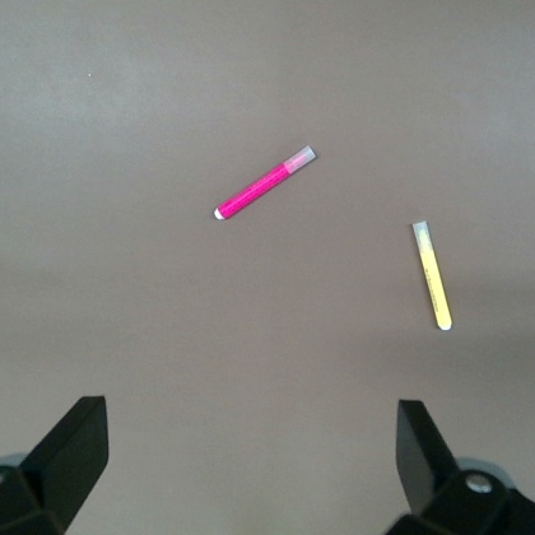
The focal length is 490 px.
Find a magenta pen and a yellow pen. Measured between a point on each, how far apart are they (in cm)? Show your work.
Magenta pen: pixel (265, 184), depth ≈ 57.1 cm
Yellow pen: pixel (433, 277), depth ≈ 58.2 cm
Offset across the image ≈ 22.6 cm
Depth offset = 58.2 − 57.1 = 1.1 cm
Total distance = √(offset across the image² + depth offset²) = √(22.6² + 1.1²) = 22.6 cm
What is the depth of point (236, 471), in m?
0.625
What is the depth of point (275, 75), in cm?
56.2
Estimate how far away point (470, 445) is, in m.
0.614
